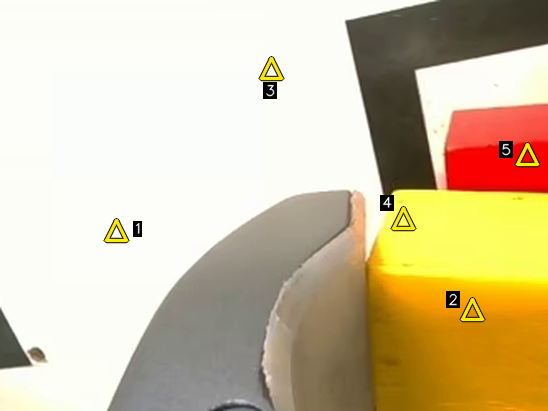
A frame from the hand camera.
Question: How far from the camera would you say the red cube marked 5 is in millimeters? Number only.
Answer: 154

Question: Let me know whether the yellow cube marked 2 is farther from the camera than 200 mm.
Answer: No.

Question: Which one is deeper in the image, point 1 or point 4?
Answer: point 1

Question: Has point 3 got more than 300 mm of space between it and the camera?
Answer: No.

